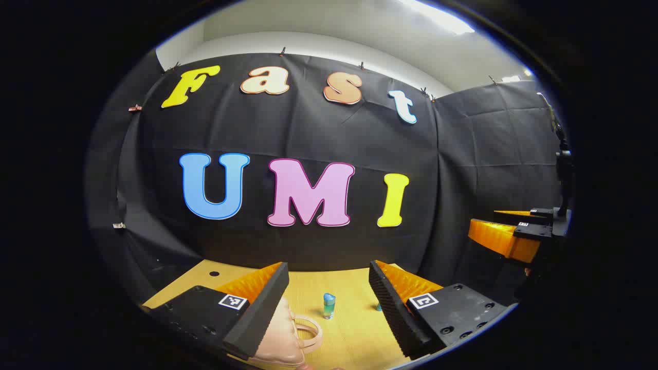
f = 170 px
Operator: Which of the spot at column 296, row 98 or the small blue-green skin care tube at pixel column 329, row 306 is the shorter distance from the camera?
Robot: The small blue-green skin care tube at pixel column 329, row 306
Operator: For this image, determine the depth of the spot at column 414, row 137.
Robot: ~33 inches
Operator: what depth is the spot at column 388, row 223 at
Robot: ~31 inches
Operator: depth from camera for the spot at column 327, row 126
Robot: ~28 inches
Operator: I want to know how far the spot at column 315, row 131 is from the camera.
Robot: ~27 inches
